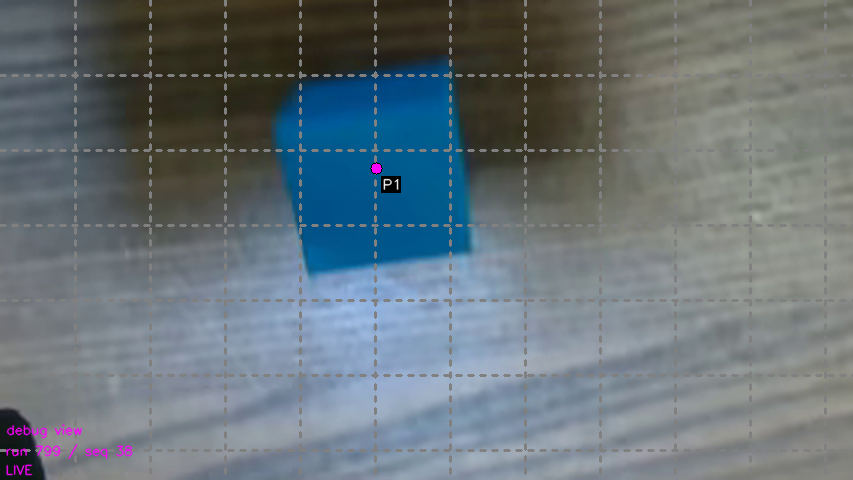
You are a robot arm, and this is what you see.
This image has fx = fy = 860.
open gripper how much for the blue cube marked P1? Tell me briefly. Roughly 2.6 cm.
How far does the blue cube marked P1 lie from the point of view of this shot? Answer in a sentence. It's about 12.5 cm away.
